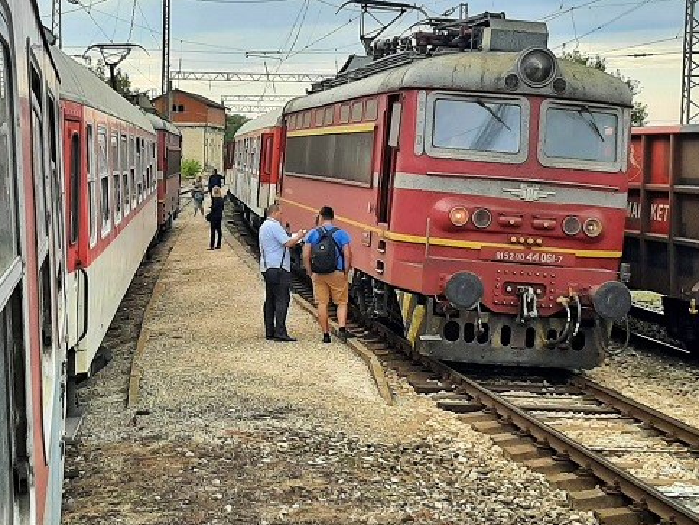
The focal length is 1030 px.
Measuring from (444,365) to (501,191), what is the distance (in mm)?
1913

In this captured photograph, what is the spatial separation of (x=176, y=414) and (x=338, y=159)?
5.21 meters

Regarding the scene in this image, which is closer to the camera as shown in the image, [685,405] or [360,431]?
[360,431]

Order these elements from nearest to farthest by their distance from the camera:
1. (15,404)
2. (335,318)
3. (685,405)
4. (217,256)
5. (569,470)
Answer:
(15,404) < (569,470) < (685,405) < (335,318) < (217,256)

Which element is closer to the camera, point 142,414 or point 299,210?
point 142,414

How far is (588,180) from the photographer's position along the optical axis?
1022 cm

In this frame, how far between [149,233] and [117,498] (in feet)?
42.8

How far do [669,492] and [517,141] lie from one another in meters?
4.13

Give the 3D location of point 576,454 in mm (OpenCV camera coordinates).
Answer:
(1621, 1368, 7555)

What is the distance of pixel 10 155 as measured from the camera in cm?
229

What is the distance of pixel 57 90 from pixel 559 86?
5.64 metres

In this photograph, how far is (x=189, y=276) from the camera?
1804cm

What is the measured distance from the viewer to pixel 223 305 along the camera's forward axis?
46.9ft

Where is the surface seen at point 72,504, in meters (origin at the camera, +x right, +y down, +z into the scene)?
(-1.74, 1.51, 6.45)

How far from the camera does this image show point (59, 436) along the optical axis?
16.0 ft

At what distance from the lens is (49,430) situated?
12.7 feet

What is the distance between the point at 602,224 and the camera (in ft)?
33.4

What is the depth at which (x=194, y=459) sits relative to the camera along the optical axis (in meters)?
7.25

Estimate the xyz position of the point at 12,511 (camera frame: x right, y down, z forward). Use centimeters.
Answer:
(-81, 60, 247)

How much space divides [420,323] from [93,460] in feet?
13.0

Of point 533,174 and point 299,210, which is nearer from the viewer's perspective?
point 533,174

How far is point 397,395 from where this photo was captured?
942 centimetres

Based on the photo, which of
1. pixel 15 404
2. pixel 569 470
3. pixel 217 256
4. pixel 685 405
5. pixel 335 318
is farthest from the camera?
pixel 217 256
